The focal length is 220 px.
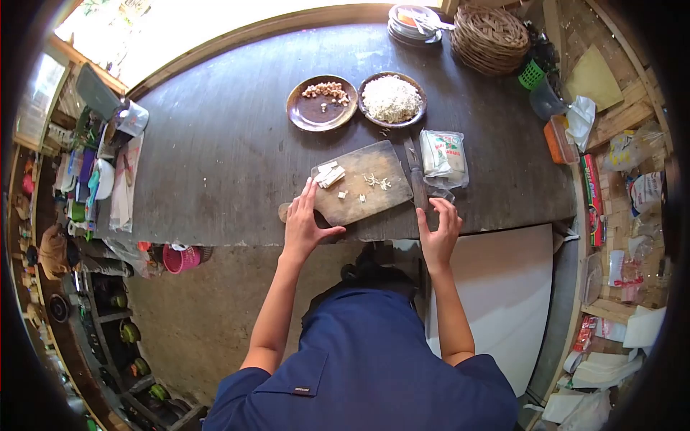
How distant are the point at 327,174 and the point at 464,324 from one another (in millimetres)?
473

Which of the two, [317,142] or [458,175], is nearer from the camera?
[458,175]

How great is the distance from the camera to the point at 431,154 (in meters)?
0.49

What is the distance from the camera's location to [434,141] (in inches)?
18.92

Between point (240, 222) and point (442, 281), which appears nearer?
point (442, 281)

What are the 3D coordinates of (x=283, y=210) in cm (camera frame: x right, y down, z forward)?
(-14.5, 0.7, 53.3)

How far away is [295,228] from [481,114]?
618 millimetres

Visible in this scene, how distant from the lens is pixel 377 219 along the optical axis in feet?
1.73

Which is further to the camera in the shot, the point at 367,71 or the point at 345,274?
the point at 345,274

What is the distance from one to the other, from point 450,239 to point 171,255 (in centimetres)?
191.8

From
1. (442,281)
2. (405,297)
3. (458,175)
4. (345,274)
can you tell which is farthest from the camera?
(345,274)

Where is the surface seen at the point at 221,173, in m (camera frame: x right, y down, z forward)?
(-0.360, -0.101, 0.583)

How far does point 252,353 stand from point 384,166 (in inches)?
20.23

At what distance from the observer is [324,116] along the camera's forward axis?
0.56 m

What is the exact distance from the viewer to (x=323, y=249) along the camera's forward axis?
1.48 metres

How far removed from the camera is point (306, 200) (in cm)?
48.9

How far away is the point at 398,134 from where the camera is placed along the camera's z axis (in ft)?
1.78

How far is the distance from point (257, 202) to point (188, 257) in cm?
143.8

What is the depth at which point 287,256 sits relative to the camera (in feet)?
1.51

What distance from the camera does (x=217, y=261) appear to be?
155.5cm

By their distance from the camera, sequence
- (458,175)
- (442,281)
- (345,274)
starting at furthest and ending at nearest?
(345,274), (458,175), (442,281)

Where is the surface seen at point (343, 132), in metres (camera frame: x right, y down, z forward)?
(0.001, -0.197, 0.561)

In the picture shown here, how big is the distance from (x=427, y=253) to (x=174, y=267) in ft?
6.07
